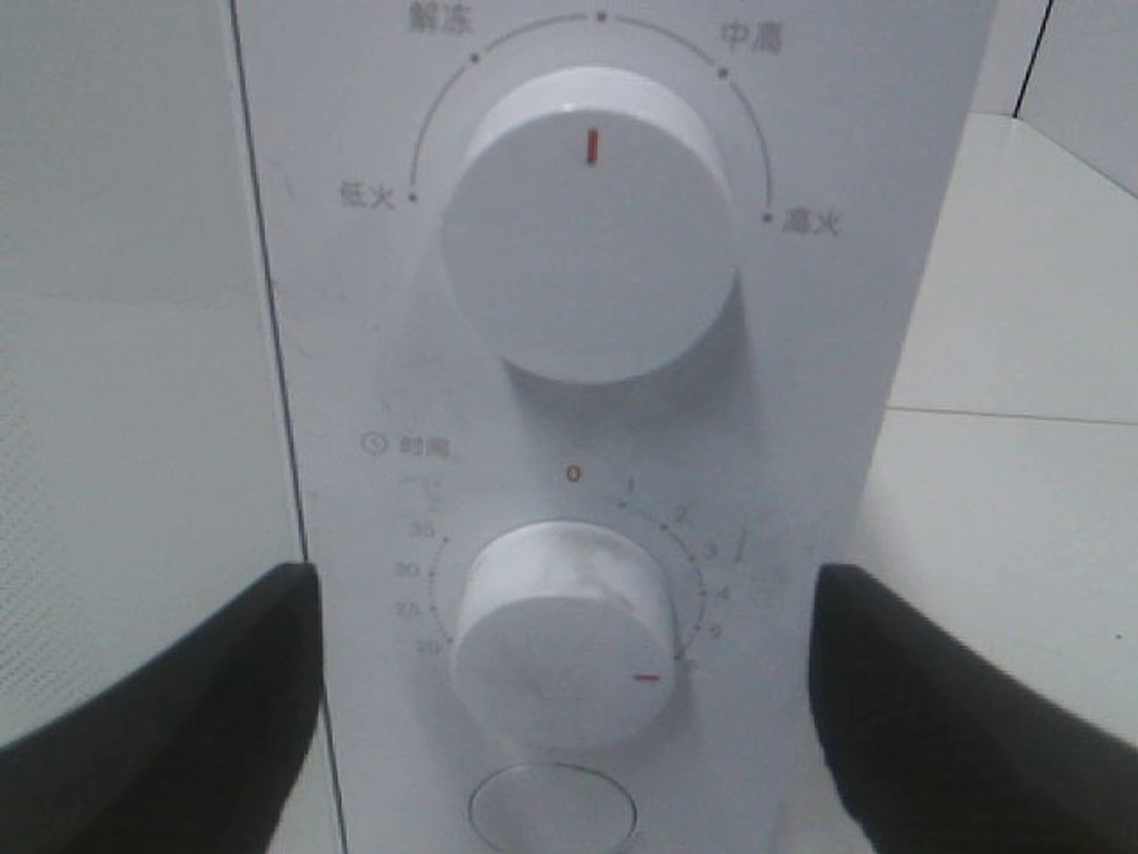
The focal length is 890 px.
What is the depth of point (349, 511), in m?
0.151
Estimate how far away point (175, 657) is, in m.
0.089
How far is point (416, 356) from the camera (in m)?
0.135
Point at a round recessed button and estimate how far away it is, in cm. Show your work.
Pixel: (552, 808)
Edges: (470, 808), (633, 808)
Size in the image = 633 - 470 = 163 px
Actual size ≈ 3.5 cm
Distance = focal length * actual size / size in the image = 890 * 3.5 / 163 = 19.1 cm
